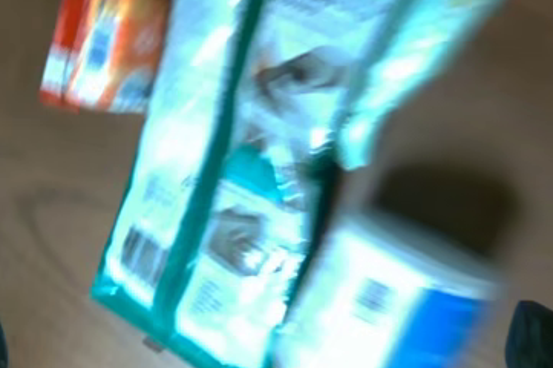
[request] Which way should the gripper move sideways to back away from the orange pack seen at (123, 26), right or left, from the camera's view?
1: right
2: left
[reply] 1
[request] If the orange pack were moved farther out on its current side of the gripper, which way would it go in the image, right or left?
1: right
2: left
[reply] 2
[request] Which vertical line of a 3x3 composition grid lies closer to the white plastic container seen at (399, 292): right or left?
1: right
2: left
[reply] 1
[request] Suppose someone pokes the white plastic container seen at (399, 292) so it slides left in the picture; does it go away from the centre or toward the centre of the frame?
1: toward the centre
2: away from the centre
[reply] 1
